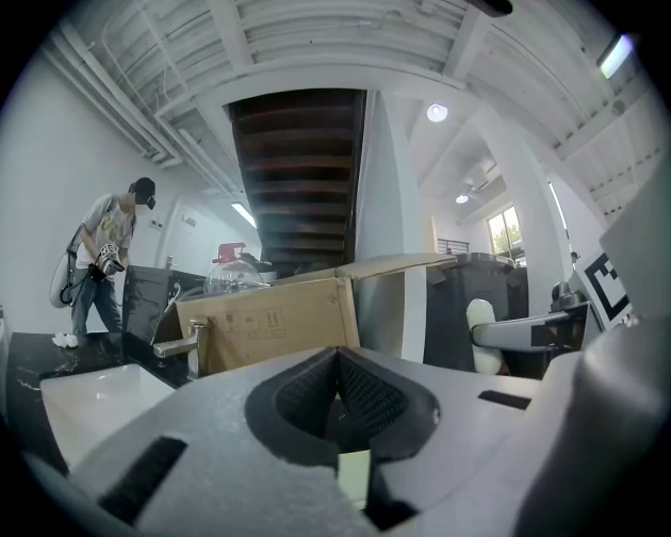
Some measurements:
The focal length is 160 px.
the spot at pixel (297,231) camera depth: 7.0 ft.
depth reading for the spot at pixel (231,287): 1.7 ft.
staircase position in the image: (297,179)
